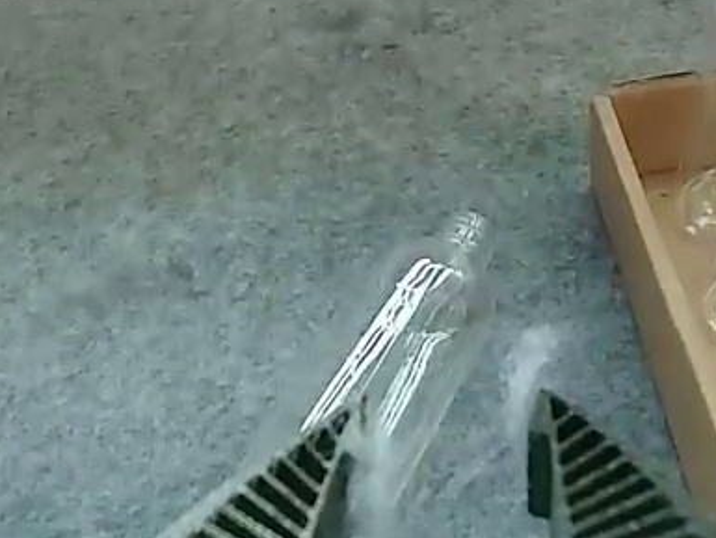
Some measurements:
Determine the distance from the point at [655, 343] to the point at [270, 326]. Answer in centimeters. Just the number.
12.7
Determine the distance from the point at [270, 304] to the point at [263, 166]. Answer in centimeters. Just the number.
7.0
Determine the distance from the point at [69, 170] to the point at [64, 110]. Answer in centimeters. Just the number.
3.9
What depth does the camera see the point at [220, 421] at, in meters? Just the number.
0.269
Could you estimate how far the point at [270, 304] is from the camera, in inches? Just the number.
11.7
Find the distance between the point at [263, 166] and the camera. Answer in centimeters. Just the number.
34.1
